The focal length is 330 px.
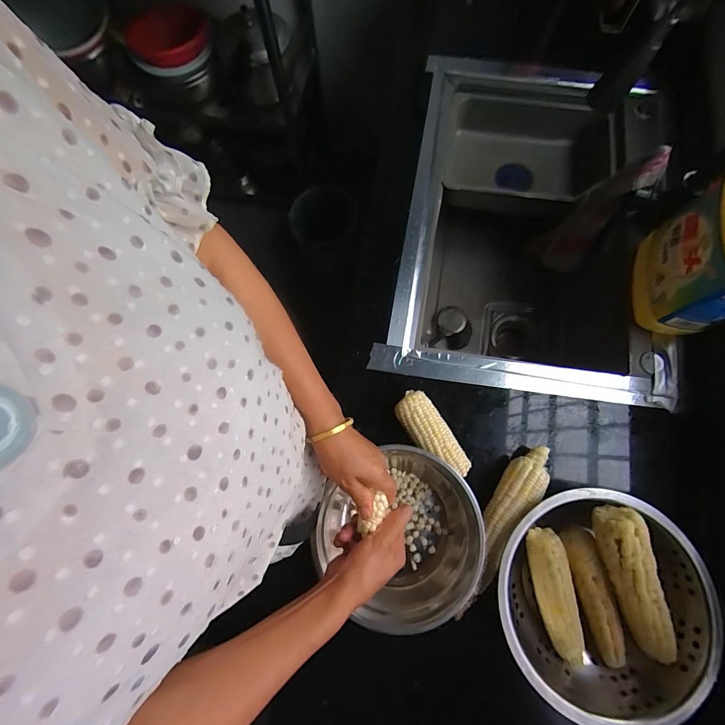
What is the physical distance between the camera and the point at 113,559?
0.436 ft

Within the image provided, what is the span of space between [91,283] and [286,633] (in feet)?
1.10

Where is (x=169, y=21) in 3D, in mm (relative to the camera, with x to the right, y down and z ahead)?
(-662, -1172, 1138)

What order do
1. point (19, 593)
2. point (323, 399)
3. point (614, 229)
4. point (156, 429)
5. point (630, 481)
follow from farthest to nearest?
1. point (614, 229)
2. point (630, 481)
3. point (323, 399)
4. point (156, 429)
5. point (19, 593)

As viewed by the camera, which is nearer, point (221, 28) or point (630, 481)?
point (630, 481)

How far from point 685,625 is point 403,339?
54.2cm

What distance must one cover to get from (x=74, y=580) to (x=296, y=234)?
1386mm

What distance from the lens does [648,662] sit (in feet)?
1.43

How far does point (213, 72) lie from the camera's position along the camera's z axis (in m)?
1.21

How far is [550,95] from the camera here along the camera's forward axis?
714mm

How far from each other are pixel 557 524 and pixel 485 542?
132 millimetres

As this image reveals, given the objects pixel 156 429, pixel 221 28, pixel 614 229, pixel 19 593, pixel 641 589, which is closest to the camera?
pixel 19 593

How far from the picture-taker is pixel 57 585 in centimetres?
11.8

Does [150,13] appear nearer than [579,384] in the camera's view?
No

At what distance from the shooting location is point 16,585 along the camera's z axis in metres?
0.11

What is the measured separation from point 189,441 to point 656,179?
0.79 meters

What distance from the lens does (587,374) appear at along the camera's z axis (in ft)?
1.85

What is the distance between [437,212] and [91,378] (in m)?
0.67

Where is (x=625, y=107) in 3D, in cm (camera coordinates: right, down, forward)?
(55.3, -53.5, 69.6)

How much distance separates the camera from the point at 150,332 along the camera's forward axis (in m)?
0.16

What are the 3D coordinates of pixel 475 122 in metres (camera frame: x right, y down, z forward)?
(0.265, -0.564, 0.777)

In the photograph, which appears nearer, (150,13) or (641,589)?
(641,589)

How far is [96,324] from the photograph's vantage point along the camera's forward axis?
0.14 metres
